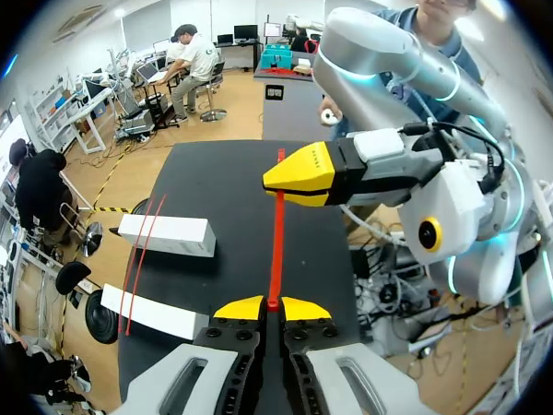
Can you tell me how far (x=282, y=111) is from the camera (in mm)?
1656

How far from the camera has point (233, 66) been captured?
3725 mm

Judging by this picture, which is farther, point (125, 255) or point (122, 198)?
point (122, 198)

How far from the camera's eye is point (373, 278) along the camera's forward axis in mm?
1120

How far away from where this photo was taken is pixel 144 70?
147.4cm

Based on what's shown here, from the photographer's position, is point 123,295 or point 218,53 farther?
point 218,53

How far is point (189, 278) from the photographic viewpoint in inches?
18.63

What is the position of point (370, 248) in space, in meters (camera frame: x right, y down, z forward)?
(0.653, 0.279, 1.218)

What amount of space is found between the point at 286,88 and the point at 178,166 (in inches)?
49.13

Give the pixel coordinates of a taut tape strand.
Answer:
(277, 226)

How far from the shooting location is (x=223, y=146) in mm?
795

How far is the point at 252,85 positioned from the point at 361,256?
11.275 ft

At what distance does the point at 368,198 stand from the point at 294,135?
1854 mm

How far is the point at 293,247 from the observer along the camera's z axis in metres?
0.551

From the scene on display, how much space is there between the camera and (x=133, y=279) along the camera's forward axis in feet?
1.449

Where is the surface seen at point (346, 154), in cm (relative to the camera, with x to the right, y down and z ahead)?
(4.4, -3.4, 11.7)

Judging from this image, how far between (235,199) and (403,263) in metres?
1.048

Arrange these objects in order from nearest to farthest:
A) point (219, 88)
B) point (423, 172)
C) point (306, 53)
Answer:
point (423, 172) < point (306, 53) < point (219, 88)
